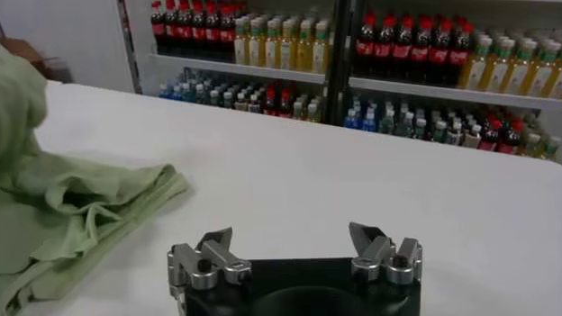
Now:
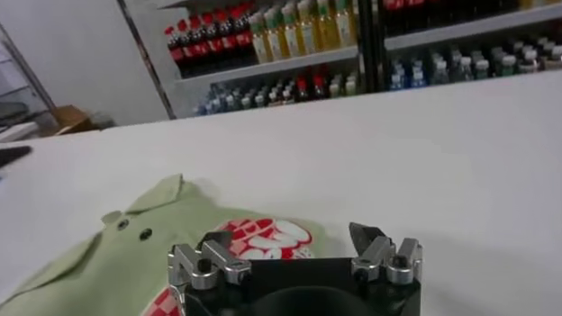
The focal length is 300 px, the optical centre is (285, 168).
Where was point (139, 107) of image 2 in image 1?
[103, 66]
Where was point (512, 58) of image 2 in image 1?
[444, 124]
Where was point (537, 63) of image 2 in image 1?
[460, 133]
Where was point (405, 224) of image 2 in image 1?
[302, 226]
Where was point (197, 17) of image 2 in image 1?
[187, 1]
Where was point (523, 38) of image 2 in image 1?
[457, 110]
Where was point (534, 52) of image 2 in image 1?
[460, 124]
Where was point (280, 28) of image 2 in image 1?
[263, 37]
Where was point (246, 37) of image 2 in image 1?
[229, 35]
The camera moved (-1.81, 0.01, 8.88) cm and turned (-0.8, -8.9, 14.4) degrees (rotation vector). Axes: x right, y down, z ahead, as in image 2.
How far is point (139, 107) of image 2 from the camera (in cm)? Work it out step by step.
Match in image 1: (103, 66)
Lens distortion: small
Corrected for the turn = (103, 66) rotated by (0.8, 8.9, -14.4) degrees = (143, 109)
Parallax in x = 143 − 139 = 4 px, too small to triangulate
Depth by eye ≈ 243.8 cm
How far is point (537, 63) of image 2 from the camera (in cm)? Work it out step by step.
Match in image 1: (460, 133)
Lens distortion: small
Corrected for the turn = (460, 133) rotated by (0.8, 8.9, -14.4) degrees = (512, 71)
Parallax in x = 512 − 537 = -25 px
Pixels from centre = 512 − 285 = 227 px
Depth = (focal length × move right − pixels from centre × move ahead) / parallax = (300 × (-1.81) − 227 × 8.88) / (-25) = (-543 − 2015.76) / (-25) = -2558.76 / (-25) = 102.4 cm
